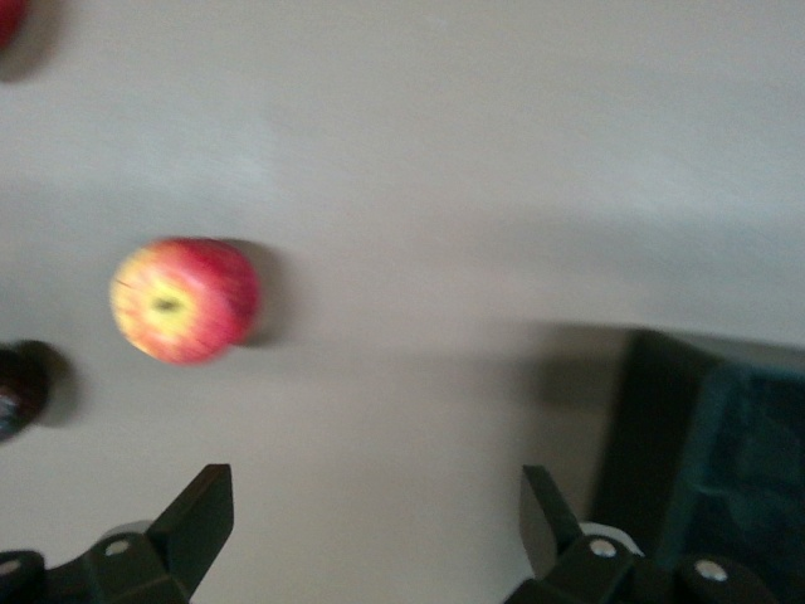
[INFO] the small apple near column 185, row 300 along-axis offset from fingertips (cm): 8.8
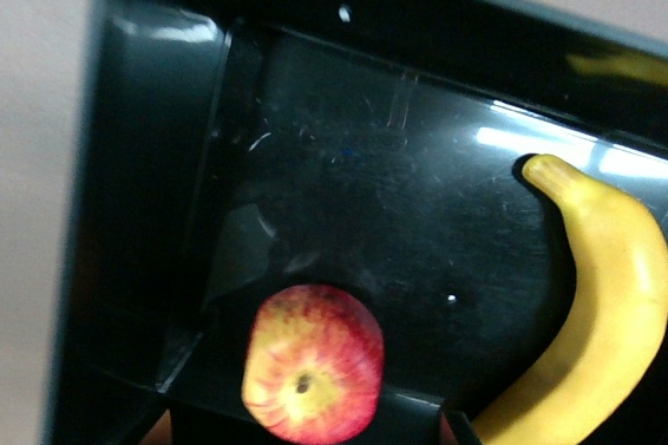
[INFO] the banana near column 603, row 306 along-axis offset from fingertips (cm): 5.5
